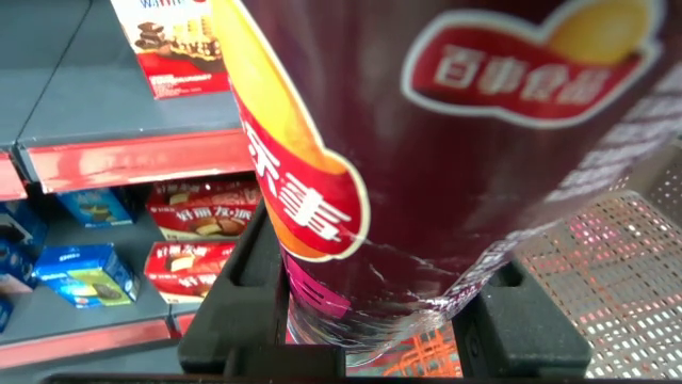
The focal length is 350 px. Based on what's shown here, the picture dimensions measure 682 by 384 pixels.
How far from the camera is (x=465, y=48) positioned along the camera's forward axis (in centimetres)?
3.8

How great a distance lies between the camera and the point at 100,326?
23.13 inches

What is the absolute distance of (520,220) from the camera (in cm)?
5.6

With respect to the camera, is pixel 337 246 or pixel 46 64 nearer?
pixel 337 246

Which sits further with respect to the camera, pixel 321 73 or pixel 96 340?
pixel 96 340

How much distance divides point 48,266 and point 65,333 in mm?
141

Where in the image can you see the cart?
(613,251)

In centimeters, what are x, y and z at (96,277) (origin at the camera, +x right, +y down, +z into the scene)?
(-38.1, 13.1, 54.1)

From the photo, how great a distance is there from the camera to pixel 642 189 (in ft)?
1.525

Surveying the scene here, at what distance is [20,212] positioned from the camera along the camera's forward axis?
62.1 cm

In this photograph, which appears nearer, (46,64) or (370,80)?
(370,80)

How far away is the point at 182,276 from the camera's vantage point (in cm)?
55.5

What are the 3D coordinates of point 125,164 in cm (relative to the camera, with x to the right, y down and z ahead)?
(-20.1, -2.7, 32.3)

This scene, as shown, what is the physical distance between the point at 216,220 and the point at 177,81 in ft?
1.207

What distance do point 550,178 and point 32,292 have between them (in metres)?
0.823

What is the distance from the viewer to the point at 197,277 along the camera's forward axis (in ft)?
1.837

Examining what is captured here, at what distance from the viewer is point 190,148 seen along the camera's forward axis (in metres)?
0.333

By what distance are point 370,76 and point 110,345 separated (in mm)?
755
